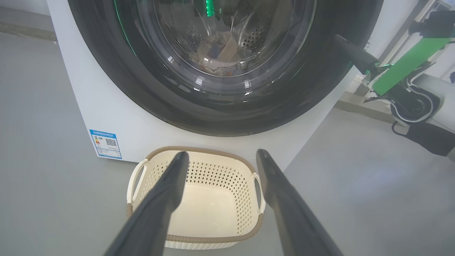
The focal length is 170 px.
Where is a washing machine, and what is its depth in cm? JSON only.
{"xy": [187, 82], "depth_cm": 35.2}
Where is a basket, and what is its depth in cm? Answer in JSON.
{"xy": [217, 216], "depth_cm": 47.7}
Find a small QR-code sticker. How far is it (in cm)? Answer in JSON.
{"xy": [105, 139], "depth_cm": 45.0}
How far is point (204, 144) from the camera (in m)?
0.47
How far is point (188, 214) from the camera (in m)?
0.46
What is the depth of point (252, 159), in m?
0.50
